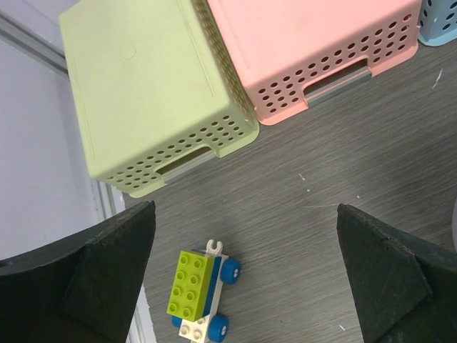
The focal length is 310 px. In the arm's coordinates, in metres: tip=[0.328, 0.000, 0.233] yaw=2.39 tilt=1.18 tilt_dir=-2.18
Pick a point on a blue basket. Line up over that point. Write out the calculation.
Blue basket: at (451, 17)
Going straight down, the gripper lands at: (309, 240)
Offset right in the image ≈ 0.167 m
Offset up in the image ≈ 0.224 m
Image right, in the arm's axes = (cos(yaw), sin(yaw)) = (cos(2.39), sin(2.39)) = (-0.731, 0.683)
Image up, in the arm's axes = (-sin(yaw), cos(yaw)) = (-0.683, -0.731)
Move = offset right × image right + offset up × image up = 0.167 × (-0.731, 0.683) + 0.224 × (-0.683, -0.731) = (-0.275, -0.050) m
Target = tip + move = (0.328, 0.000) + (-0.275, -0.050) = (0.053, -0.050) m
Distance to move = √((-0.275)² + (-0.050)²) = 0.280 m
Already lined up (within 0.02 m)? 0.280 ≥ 0.02, so no
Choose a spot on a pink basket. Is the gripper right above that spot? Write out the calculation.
Pink basket: at (298, 41)
Going straight down, the gripper lands at: (309, 240)
Offset right in the image ≈ 0.012 m (measured parallel to the ground, though from here the point appears left of the landing spot)
Offset up in the image ≈ 0.192 m
Image right, in the arm's axes = (cos(yaw), sin(yaw)) = (cos(2.39), sin(2.39)) = (-0.731, 0.683)
Image up, in the arm's axes = (-sin(yaw), cos(yaw)) = (-0.683, -0.731)
Move = offset right × image right + offset up × image up = 0.012 × (-0.731, 0.683) + 0.192 × (-0.683, -0.731) = (-0.140, -0.132) m
Target = tip + move = (0.328, 0.000) + (-0.140, -0.132) = (0.188, -0.132) m
Distance to move = √((-0.140)² + (-0.132)²) = 0.192 m
Lined up (within 0.02 m)? 0.192 ≥ 0.02, so no
